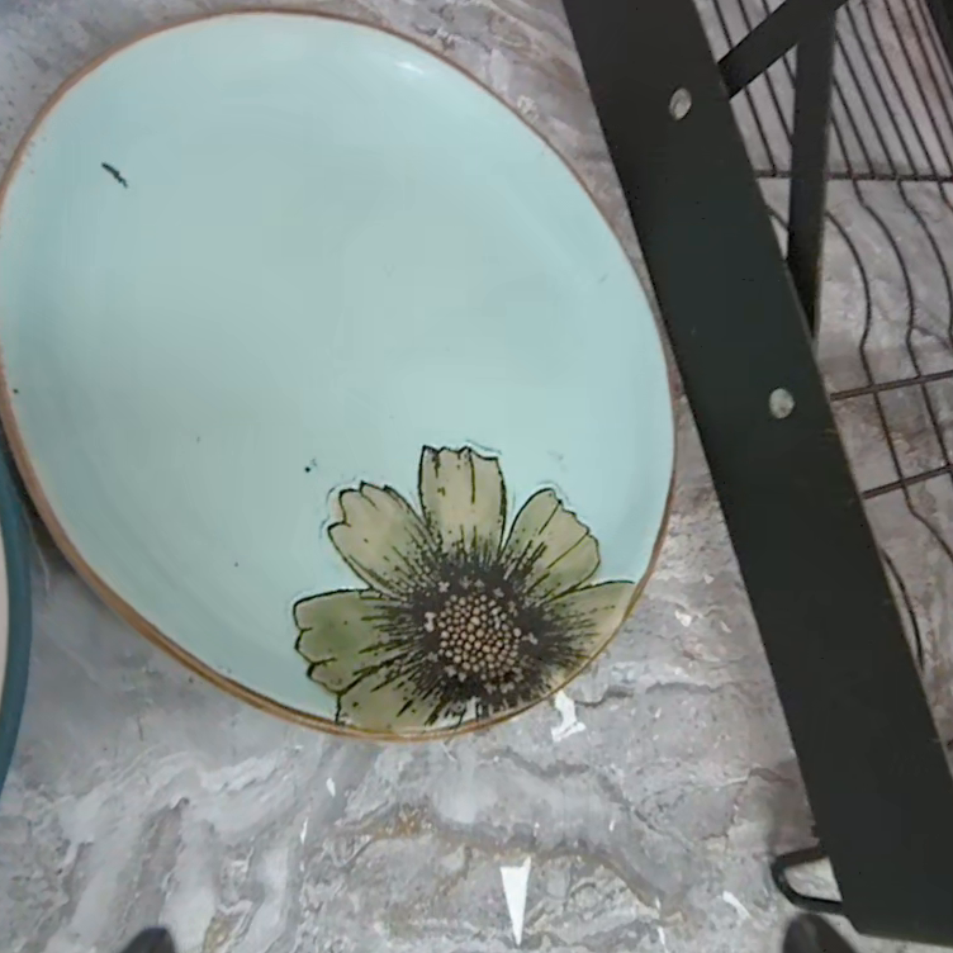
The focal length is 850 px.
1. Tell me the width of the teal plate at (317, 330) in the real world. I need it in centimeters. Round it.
~19 cm
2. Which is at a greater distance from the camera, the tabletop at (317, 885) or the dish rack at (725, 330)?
the dish rack
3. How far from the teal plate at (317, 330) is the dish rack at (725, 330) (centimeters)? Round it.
~13 cm
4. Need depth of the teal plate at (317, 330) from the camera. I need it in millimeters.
~247 mm
